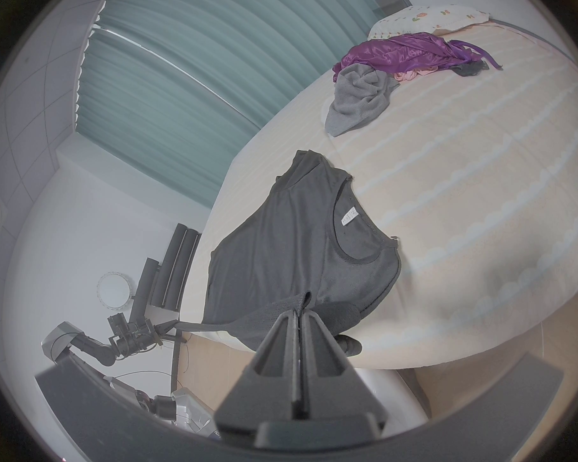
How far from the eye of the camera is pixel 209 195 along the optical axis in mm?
2413

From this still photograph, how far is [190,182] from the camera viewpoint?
2.159 m

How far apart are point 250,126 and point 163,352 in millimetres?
3014

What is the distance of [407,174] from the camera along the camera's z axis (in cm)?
21.3

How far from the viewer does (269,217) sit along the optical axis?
441mm

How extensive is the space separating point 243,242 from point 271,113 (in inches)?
56.51

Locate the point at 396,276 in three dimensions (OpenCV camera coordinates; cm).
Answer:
(12.3, 5.3, 16.5)

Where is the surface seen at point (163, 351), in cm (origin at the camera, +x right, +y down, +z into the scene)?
(-171.0, 164.0, 159.0)

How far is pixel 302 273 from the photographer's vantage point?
0.895 feet

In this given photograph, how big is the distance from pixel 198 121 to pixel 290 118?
50.82 inches

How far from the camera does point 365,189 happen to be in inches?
10.36

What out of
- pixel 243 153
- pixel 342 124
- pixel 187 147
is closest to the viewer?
pixel 342 124

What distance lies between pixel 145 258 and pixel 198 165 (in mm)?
1437

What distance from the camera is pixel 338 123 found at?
366mm

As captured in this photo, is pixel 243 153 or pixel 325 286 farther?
pixel 243 153

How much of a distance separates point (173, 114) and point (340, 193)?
81.60 inches

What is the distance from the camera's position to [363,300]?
0.584 ft

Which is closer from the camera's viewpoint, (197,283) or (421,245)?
(421,245)

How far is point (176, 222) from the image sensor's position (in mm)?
2200

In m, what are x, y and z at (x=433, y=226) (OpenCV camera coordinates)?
(0.179, -0.005, 0.162)

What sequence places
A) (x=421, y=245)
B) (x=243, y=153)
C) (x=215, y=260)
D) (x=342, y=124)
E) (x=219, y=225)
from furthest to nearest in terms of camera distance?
(x=243, y=153), (x=219, y=225), (x=215, y=260), (x=342, y=124), (x=421, y=245)

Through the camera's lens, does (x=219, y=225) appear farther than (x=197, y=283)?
Yes

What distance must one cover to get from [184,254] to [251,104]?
2.018 meters
